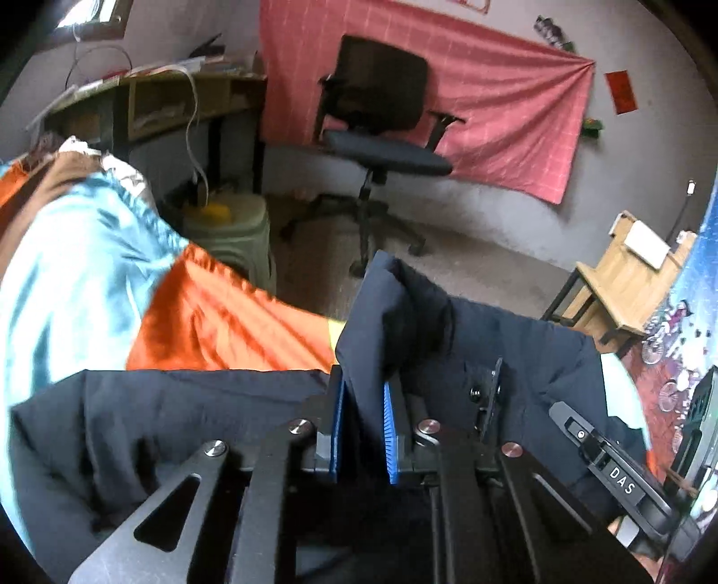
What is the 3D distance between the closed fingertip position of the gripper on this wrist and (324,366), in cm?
11.0

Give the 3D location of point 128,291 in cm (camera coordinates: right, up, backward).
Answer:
(-18.5, 0.9, -16.2)

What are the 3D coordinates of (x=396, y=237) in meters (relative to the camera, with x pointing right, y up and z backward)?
(0.192, 0.343, -1.426)

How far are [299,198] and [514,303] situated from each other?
1.332 m

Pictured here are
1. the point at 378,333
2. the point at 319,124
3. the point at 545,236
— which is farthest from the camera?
the point at 545,236

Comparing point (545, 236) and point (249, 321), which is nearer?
point (249, 321)

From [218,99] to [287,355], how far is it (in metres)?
0.948

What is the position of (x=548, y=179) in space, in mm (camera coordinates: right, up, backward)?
(1203, 793, -1336)

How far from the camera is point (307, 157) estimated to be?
53.75 inches

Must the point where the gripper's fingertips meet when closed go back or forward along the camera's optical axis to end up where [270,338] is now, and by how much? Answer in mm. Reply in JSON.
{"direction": "forward", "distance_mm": 108}

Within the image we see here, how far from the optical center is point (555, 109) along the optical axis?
40.72 inches

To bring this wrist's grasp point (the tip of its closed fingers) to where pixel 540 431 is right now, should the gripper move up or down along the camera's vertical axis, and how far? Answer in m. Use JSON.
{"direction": "down", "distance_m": 0.057}

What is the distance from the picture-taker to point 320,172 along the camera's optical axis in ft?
4.677

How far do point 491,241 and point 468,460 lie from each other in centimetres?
189.9

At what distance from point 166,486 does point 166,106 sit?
0.773 metres

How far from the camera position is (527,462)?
0.056 meters

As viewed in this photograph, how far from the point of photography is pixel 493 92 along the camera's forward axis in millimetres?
1037

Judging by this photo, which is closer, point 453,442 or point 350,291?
point 453,442

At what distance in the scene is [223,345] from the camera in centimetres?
21.2

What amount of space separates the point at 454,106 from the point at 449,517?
5.257ft

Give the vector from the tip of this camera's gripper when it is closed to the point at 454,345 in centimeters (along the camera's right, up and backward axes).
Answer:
(6.5, 0.5, -5.1)

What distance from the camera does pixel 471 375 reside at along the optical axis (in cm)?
17.4

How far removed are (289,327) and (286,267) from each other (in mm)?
853

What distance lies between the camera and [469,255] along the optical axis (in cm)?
148.7

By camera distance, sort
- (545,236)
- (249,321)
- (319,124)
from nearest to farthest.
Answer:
(249,321)
(319,124)
(545,236)

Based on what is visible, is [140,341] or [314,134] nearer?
[140,341]

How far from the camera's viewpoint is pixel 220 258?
0.626 meters
